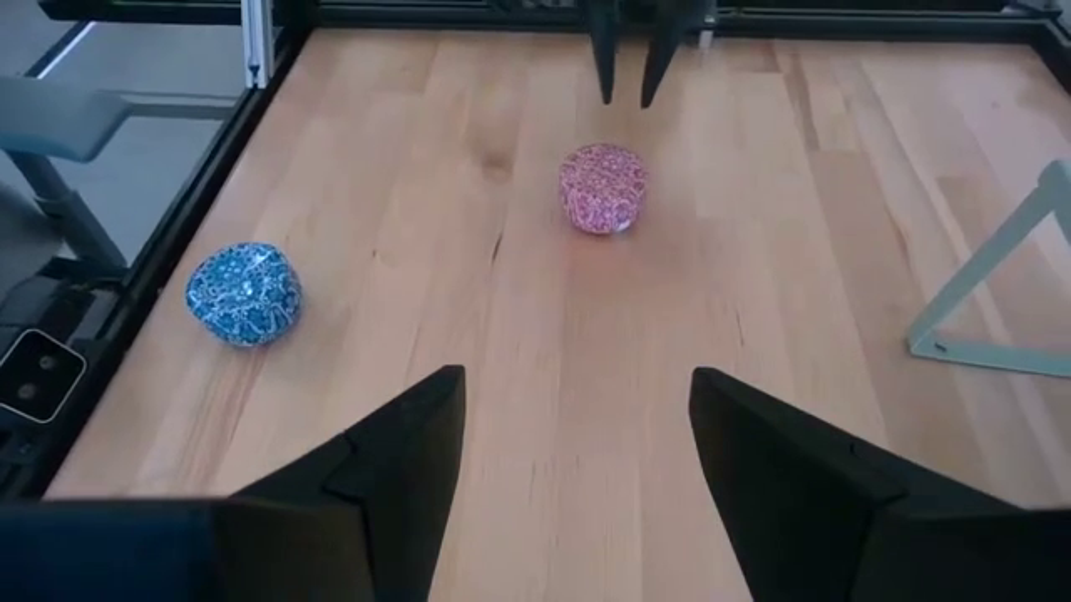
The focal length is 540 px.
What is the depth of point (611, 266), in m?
0.378
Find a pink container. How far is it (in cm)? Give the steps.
Location: (604, 174)
Edges: (602, 144), (602, 233)
Apparent span = 233 − 144 = 89 px
Physical span ≈ 6.6 cm
Distance = focal length × physical span ÷ apparent span = 540 × 6.6 ÷ 89 = 40.0 cm
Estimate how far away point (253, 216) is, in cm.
41.5
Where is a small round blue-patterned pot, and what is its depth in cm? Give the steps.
Location: (243, 290)
Edges: (210, 256), (284, 330)
Apparent span = √((284 − 210)² + (330 − 256)²) = 105 px
Physical span ≈ 6.6 cm
Distance = focal length × physical span ÷ apparent span = 540 × 6.6 ÷ 105 = 33.9 cm
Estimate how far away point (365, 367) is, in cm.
33.9
